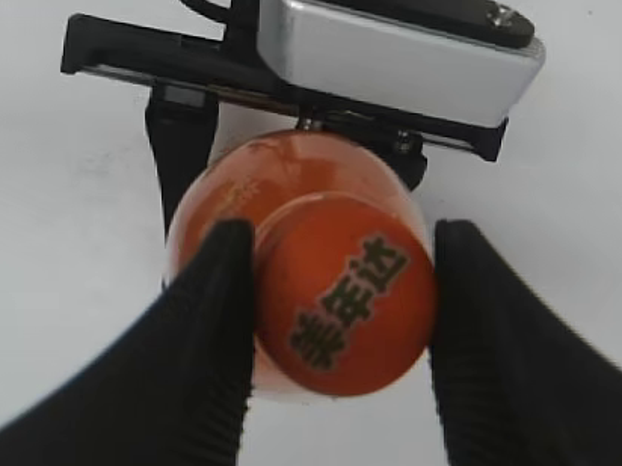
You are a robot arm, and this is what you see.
the cap at x=349, y=297 separation from fingertips - 0.5 inches
